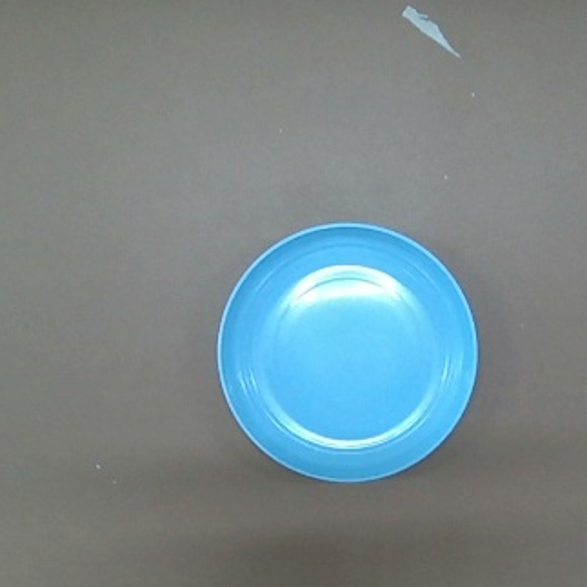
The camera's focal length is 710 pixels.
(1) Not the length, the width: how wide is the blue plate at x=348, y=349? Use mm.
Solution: 197mm
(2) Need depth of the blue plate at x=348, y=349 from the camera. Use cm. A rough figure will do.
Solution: 55cm
